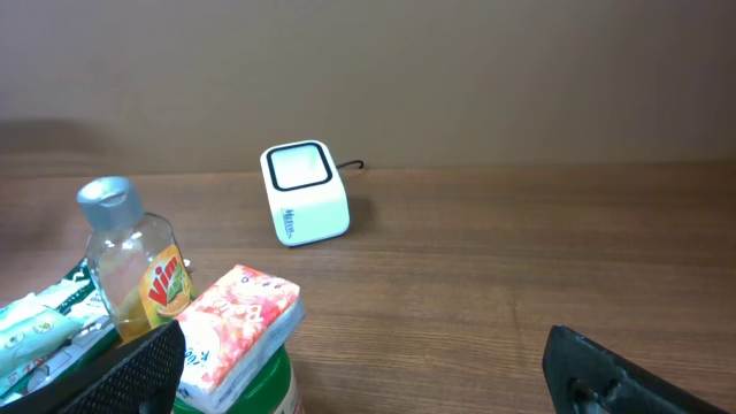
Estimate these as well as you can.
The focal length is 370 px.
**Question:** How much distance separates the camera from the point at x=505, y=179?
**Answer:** 21.6 in

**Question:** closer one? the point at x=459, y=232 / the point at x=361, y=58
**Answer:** the point at x=459, y=232

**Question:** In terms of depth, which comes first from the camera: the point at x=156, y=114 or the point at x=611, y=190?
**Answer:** the point at x=611, y=190

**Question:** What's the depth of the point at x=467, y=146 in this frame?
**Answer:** 23.2 in

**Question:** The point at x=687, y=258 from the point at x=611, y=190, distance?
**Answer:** 5.8 in

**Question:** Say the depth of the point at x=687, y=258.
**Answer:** 14.4 in

